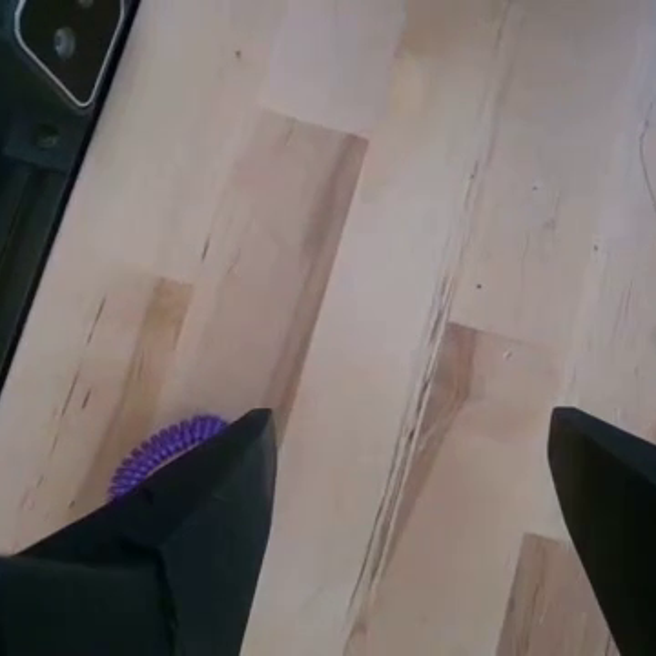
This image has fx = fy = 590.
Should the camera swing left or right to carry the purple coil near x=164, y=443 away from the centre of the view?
right

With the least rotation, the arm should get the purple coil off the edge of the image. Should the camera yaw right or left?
right

